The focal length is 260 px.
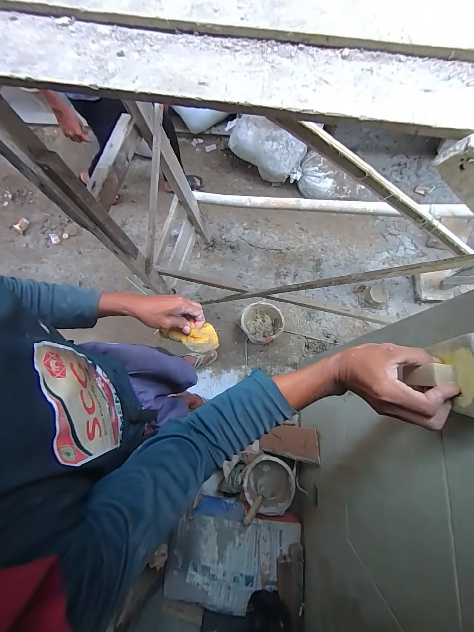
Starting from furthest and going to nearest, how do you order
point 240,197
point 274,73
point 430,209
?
1. point 240,197
2. point 430,209
3. point 274,73

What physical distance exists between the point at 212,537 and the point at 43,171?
4.598ft

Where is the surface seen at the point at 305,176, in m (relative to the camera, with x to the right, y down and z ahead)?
(0.449, -0.892, 1.628)

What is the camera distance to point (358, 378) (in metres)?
0.311

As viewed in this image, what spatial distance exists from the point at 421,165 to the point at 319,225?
0.792 m

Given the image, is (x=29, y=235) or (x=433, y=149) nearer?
(x=433, y=149)

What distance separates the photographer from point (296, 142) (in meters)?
1.518

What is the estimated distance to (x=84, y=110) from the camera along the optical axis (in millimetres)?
1349

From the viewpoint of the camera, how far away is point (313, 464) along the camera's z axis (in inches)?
37.24

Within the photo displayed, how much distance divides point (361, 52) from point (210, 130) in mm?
1775

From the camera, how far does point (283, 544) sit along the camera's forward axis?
108.0 centimetres

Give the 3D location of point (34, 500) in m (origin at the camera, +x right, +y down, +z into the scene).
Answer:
(-0.151, 0.139, 0.201)

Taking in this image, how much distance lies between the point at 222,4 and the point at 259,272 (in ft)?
4.160

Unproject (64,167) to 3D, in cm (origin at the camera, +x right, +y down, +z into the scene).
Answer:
(-36.9, -32.3, 59.0)

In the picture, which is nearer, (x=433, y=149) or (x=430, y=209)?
(x=430, y=209)

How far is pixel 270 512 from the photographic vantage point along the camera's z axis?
43.84 inches

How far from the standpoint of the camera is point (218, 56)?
37.5 centimetres

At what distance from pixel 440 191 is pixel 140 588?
2608 millimetres

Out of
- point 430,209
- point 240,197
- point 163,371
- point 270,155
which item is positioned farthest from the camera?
point 270,155

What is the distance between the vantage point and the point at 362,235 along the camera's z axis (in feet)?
5.317

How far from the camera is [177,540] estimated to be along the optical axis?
3.603 ft

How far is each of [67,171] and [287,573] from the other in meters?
1.547

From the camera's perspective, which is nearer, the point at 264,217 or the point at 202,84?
the point at 202,84
